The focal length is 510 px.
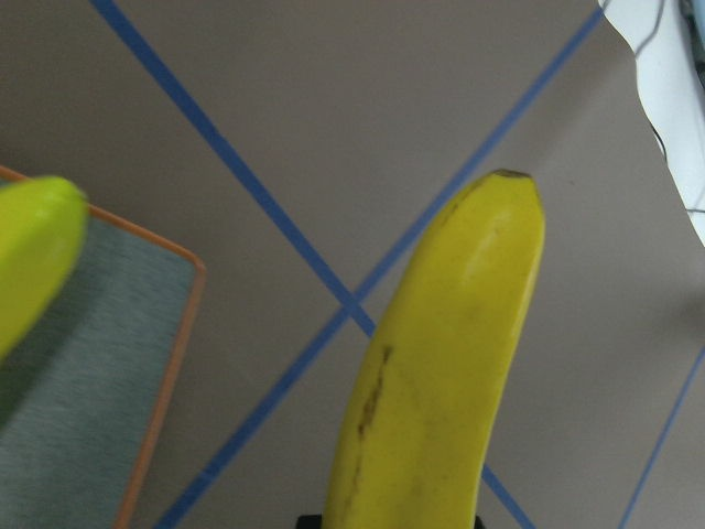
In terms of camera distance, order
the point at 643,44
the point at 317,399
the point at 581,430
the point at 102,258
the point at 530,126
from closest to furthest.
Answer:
1. the point at 102,258
2. the point at 317,399
3. the point at 530,126
4. the point at 581,430
5. the point at 643,44

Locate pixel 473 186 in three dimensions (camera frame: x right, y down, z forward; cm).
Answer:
(4.1, -2.7, 17.3)

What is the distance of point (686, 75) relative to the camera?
0.803 metres

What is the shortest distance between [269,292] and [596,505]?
1.362 ft

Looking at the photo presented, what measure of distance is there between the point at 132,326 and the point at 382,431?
140mm

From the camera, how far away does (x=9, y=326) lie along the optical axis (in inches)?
7.30

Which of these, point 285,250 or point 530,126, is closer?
point 285,250

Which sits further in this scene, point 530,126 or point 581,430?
point 581,430

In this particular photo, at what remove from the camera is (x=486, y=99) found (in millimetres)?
412

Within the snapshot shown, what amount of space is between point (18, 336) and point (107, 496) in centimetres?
8.3

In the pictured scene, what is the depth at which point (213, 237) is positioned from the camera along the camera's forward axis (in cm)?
29.7

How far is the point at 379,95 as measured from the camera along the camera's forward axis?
0.356 meters

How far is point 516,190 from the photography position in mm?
167

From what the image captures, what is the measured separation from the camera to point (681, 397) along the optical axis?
59.2cm

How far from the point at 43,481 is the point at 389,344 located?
16.7 cm

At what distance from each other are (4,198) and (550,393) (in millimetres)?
436

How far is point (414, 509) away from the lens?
0.443 feet

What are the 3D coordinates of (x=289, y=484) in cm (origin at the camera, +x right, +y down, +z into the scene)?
(-4.0, 13.9, 32.6)

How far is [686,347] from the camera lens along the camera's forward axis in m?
0.596

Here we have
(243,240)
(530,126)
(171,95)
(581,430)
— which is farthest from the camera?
(581,430)

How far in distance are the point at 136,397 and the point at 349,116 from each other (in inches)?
8.62

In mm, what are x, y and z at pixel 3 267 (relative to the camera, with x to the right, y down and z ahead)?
(-122, 0, 178)

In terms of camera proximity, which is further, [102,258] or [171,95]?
[171,95]
